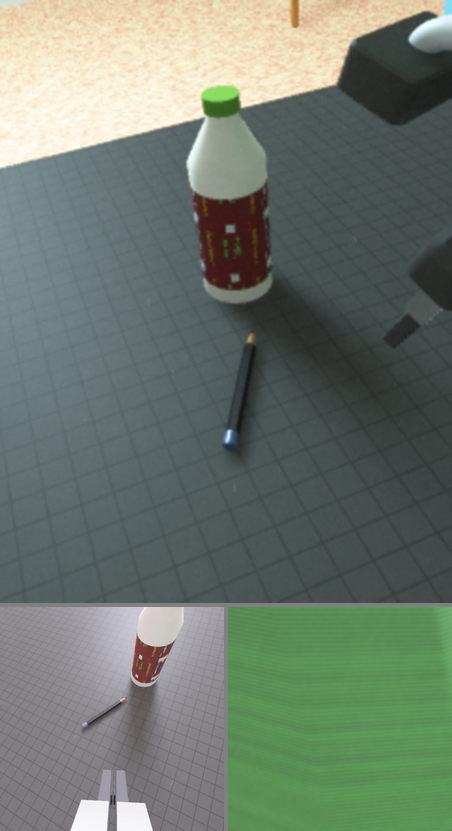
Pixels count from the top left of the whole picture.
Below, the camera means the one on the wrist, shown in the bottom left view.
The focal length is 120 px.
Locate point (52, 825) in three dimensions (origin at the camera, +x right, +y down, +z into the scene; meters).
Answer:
(-0.109, 0.194, 0.213)

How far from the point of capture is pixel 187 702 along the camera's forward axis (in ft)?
0.874

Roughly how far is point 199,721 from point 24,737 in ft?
1.281

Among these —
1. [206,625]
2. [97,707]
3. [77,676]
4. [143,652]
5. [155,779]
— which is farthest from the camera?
[206,625]

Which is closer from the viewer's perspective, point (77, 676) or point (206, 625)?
point (77, 676)

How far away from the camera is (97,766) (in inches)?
9.38

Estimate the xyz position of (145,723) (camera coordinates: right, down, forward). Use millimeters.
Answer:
(73, 9, 259)

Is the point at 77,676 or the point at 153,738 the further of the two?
the point at 77,676

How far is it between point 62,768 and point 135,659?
0.267 m

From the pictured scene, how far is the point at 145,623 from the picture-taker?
0.164 metres

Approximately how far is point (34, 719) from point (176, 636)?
32.5cm

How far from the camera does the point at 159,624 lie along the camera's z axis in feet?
0.514

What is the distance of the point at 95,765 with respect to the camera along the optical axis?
0.239m

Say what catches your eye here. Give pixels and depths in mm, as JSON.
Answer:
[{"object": "pencil", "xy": [102, 713], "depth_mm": 262}, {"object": "bottle", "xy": [155, 641], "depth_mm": 175}]

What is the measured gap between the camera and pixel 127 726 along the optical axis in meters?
0.259

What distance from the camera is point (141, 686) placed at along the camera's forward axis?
0.939 feet

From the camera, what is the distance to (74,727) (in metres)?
0.267

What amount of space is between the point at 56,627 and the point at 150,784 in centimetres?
50.7
